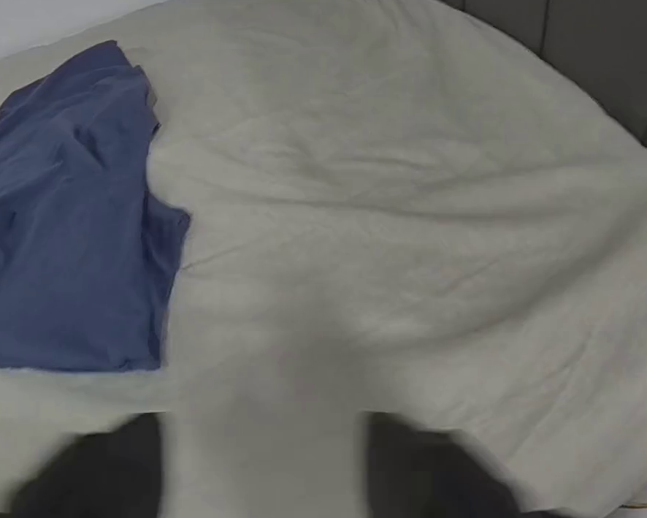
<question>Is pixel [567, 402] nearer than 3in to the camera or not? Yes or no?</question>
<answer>No.</answer>
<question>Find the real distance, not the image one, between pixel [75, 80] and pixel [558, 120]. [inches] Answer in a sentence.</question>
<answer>Pixel [558, 120] lies at a distance from pixel [75, 80] of about 24.1in.</answer>
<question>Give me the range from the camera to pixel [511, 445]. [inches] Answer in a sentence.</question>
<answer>The photo places pixel [511, 445] at a depth of 7.7in.</answer>
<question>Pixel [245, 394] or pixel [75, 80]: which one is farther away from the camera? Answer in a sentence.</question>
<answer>Of pixel [245, 394] and pixel [75, 80], the one farther from the camera is pixel [75, 80].</answer>
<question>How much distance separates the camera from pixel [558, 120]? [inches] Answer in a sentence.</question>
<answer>The camera sees pixel [558, 120] at a depth of 14.2in.</answer>
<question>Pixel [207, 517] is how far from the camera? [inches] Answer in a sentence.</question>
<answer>In camera coordinates, pixel [207, 517] has a depth of 7.0in.</answer>
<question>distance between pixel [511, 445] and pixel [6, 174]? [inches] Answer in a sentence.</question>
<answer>The 3D distance between pixel [511, 445] and pixel [6, 174] comes to 20.2in.</answer>
